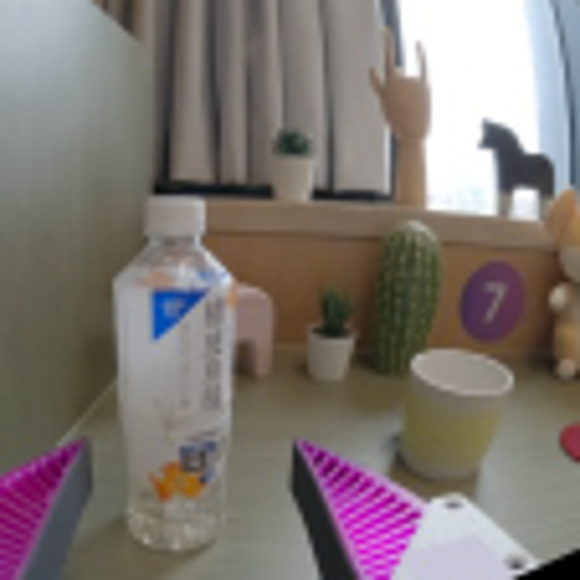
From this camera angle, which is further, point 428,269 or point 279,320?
point 279,320

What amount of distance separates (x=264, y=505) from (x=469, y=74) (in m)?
1.244

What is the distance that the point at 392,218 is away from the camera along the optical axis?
1.927 ft

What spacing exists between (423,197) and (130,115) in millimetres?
445

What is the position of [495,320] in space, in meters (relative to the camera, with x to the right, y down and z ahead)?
(0.313, 0.047, 0.623)

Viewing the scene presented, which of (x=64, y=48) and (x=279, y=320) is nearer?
(x=64, y=48)

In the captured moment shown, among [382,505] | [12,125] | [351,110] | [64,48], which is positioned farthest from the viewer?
[351,110]

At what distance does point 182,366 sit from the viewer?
0.704ft

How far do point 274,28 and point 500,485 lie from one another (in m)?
0.829

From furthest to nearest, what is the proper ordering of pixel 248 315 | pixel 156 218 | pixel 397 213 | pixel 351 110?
pixel 351 110, pixel 397 213, pixel 248 315, pixel 156 218

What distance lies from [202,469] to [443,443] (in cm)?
19.9

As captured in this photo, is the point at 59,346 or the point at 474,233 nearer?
the point at 59,346

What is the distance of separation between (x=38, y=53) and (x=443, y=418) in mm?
411

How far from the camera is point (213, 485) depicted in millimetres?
245

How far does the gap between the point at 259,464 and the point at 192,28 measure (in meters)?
0.762

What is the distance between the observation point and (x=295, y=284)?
610mm

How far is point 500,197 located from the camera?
0.668m

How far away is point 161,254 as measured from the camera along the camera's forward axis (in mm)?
215

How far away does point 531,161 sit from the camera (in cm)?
63.0

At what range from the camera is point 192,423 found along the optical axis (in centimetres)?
22.5

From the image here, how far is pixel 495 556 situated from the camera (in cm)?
7.7

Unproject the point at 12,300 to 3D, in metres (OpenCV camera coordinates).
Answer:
(-0.188, 0.009, 0.267)

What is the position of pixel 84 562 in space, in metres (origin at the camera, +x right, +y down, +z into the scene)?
(-0.116, 0.174, 0.221)
